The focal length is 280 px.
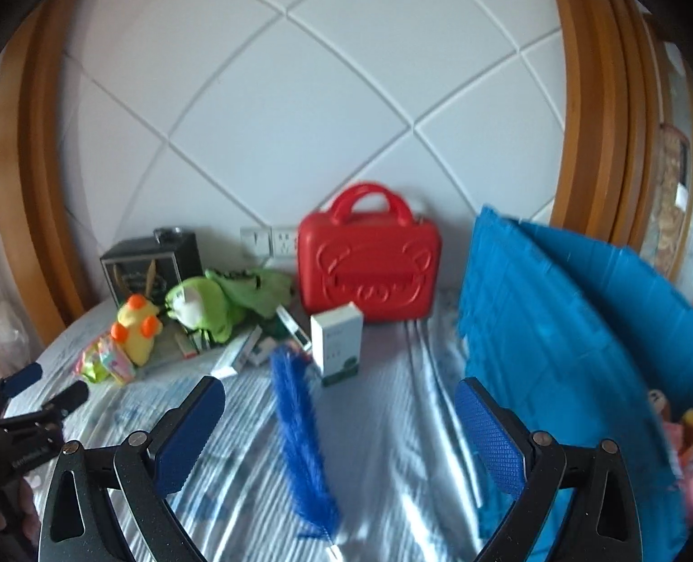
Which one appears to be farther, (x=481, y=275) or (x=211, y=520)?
(x=481, y=275)

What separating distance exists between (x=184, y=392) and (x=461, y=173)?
0.767 meters

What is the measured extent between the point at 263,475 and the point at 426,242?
0.486 m

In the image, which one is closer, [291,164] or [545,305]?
[545,305]

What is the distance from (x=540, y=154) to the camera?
1.889 ft

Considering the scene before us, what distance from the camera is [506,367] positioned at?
10.06 inches

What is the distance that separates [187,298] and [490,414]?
0.486m

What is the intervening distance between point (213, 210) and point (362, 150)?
1.256 ft

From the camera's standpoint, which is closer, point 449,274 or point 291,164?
point 291,164

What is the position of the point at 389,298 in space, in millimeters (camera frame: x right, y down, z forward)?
(88, 35, 569)

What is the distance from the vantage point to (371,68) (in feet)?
1.588

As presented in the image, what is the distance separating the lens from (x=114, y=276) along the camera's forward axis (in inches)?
21.52

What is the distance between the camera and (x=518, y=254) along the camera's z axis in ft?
0.902

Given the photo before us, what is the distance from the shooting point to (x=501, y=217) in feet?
1.190

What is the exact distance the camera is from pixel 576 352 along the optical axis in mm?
145

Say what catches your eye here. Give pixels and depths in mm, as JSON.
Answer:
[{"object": "white box", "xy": [338, 346], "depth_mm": 425}, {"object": "bright blue plastic crate", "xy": [563, 323], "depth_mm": 171}, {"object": "royal-blue fluffy feather", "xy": [301, 436], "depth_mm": 340}, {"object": "glossy red hard-shell case", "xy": [368, 269], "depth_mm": 532}]

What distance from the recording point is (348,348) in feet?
1.455

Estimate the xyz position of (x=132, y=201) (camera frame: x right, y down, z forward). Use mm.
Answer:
(-579, -228, 575)
